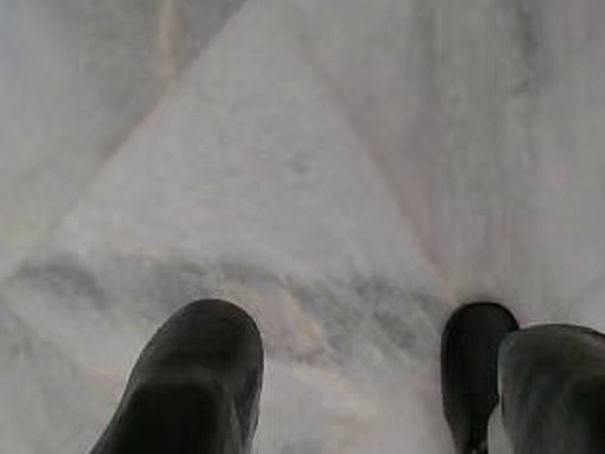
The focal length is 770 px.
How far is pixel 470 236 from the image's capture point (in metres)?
0.611

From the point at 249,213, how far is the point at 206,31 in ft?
0.511

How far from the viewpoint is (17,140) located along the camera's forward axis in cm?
65.8

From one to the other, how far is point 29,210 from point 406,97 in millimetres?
328

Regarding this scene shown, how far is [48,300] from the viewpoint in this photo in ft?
2.107

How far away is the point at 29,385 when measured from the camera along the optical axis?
638 millimetres

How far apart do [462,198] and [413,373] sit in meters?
0.147

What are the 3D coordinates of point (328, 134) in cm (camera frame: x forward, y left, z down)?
(63.0, -2.2, -7.4)

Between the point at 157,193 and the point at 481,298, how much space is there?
0.279 m

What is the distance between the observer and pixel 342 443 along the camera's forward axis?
605 millimetres

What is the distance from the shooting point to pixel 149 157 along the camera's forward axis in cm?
64.4

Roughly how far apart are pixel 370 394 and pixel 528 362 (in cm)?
52.8

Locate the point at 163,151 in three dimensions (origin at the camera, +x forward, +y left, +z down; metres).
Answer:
(0.643, 0.115, -0.061)

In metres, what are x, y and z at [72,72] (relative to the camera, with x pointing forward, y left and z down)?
(0.658, 0.192, -0.128)

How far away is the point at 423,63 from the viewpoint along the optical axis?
2.065 feet

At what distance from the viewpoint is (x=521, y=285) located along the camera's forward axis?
60.3cm

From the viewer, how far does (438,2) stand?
2.080 ft

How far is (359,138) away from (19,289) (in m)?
0.311
